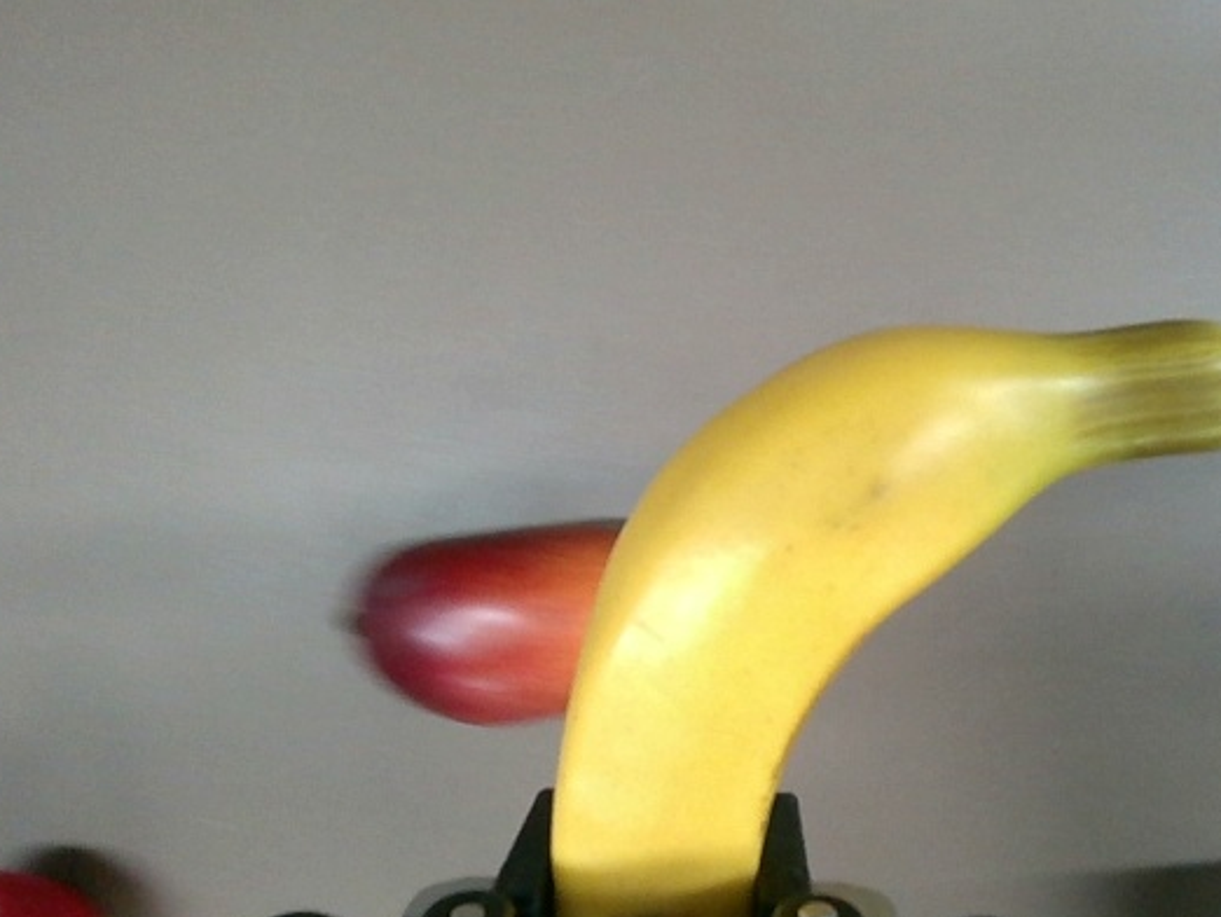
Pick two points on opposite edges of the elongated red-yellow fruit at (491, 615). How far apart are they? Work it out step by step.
True size ≈ 6.1 cm
Opposite edges: (483, 535), (504, 723)
Size in the image = √((504 - 483)² + (723 - 535)²) = 189 px
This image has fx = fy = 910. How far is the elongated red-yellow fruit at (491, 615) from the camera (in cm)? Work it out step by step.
Distance = focal length × true size / size in the image = 910 × 6.1 / 189 = 29.4 cm
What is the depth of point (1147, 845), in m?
0.320
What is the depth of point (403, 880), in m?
0.348
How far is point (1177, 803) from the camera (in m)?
0.317
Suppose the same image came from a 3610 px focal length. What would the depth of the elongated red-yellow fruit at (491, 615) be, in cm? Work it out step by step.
Distance = focal length × true size / size in the image = 3610 × 6.1 / 189 = 116.5 cm
